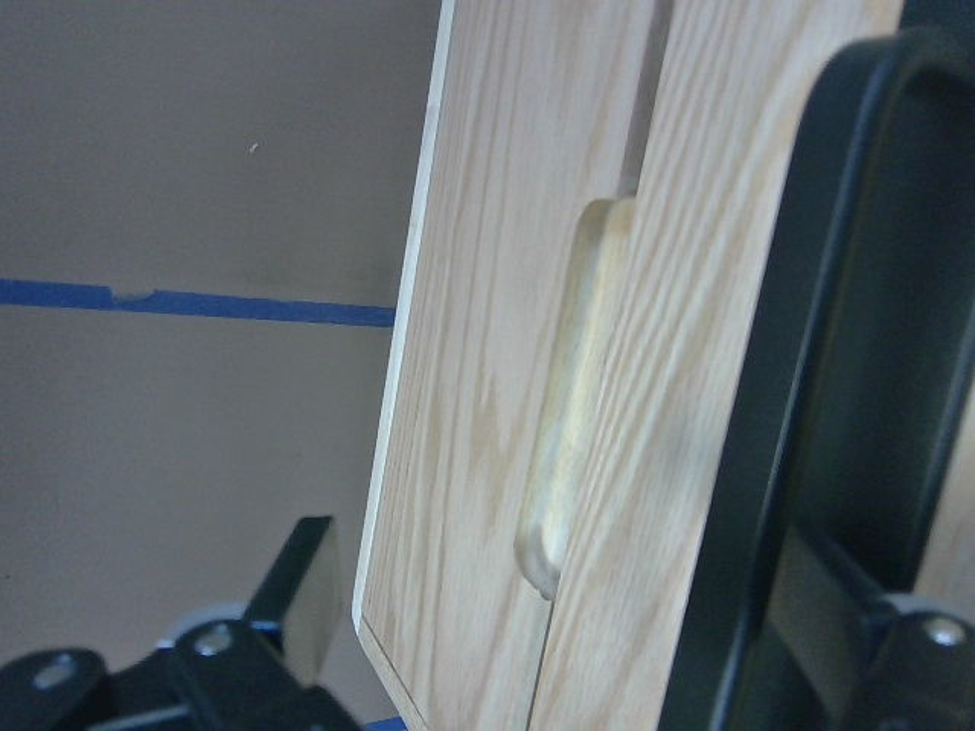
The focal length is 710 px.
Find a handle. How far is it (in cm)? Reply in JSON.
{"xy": [597, 262], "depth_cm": 21.5}
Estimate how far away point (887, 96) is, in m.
0.111
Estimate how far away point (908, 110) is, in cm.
11.5
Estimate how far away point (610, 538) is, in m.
0.202
